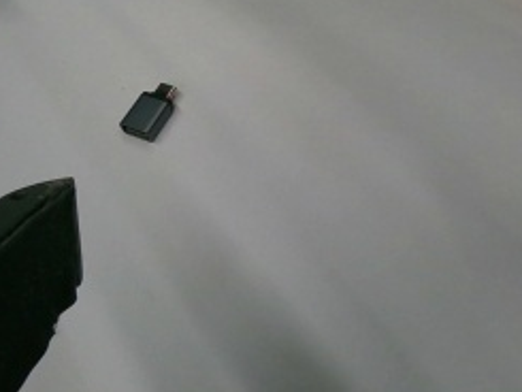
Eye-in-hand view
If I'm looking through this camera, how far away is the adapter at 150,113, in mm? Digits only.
185
